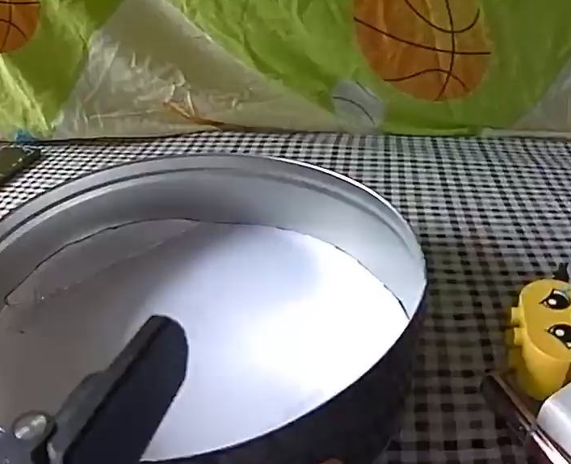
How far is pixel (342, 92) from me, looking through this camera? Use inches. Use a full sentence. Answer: The distance from the camera to pixel (342, 92) is 21.0 inches.
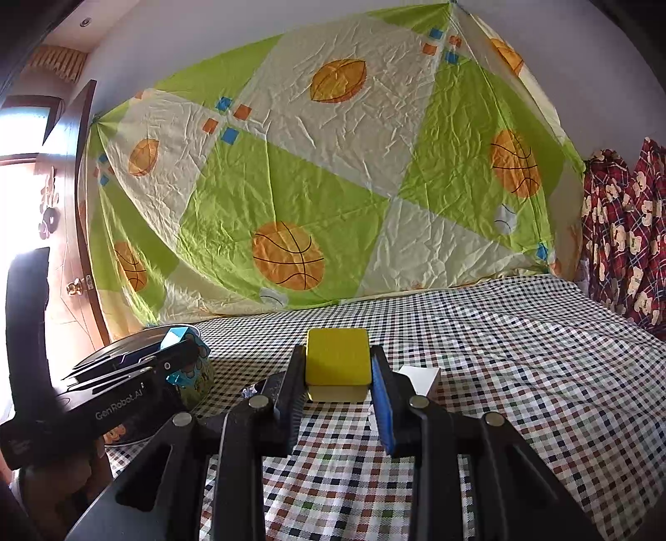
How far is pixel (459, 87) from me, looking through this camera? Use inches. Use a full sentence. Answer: The distance from the camera to pixel (459, 87) is 15.3 inches.
